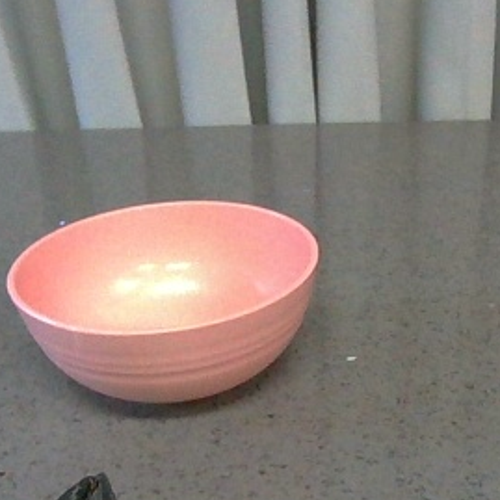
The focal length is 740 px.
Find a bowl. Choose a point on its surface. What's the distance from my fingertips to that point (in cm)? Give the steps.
Where the fingertips would meet: at (391, 491), depth ≈ 10.0 cm
Bowl: at (170, 302), depth ≈ 39.3 cm
Forward = object depth - fingertip depth = 39.3 - 10.0 = 29.3 cm
Right of the fingertips ≈ -9.4 cm
Down from the fingertips ≈ -3.5 cm
Straight-line distance = √(forward² + right² + down²) = √(29.3² + (-9.4)² + (-3.5)²) = 31.0 cm
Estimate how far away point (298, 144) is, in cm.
65.8
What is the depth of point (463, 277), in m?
0.431
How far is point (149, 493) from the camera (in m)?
0.278
